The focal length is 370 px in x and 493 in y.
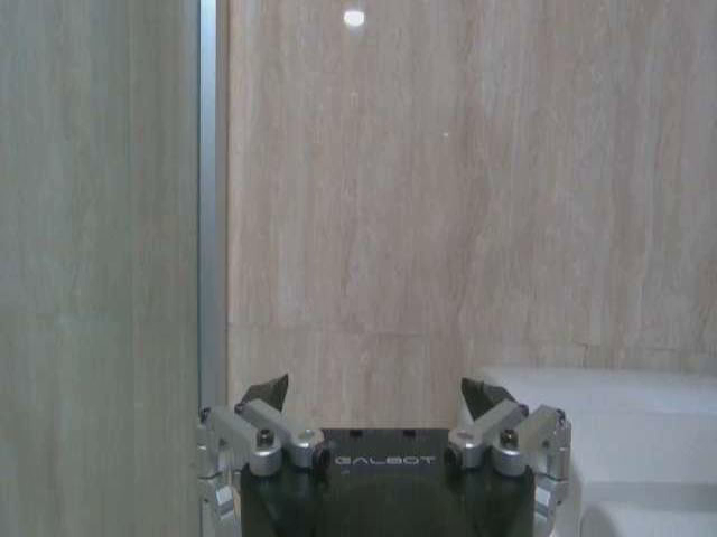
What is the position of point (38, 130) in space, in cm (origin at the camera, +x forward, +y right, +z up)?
(53.6, -47.8, 16.5)

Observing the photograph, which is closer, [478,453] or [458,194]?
[478,453]

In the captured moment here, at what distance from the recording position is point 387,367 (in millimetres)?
577

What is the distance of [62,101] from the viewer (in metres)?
0.533

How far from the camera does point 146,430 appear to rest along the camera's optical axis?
21.78 inches

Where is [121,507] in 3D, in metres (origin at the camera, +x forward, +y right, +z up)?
(0.563, -0.373, -0.268)

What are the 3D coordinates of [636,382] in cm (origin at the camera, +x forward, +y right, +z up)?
(47.7, 36.6, -10.4)

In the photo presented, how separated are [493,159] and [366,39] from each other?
0.241 metres

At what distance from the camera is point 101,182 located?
0.539 meters

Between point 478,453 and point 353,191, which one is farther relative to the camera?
point 353,191

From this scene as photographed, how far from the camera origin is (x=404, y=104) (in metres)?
0.562

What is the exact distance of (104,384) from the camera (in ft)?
1.816

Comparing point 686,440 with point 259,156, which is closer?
point 686,440

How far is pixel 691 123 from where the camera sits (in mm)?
567

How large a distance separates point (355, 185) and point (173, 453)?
1.374ft

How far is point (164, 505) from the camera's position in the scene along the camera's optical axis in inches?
22.11

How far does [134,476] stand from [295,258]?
352 mm

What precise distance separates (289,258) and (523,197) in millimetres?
375

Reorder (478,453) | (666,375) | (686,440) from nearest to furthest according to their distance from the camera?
(478,453) < (686,440) < (666,375)

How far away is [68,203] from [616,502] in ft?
2.398

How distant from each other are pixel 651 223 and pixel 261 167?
62.0 centimetres

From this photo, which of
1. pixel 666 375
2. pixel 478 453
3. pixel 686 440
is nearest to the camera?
pixel 478 453

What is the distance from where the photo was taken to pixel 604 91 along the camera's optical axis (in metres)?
0.563
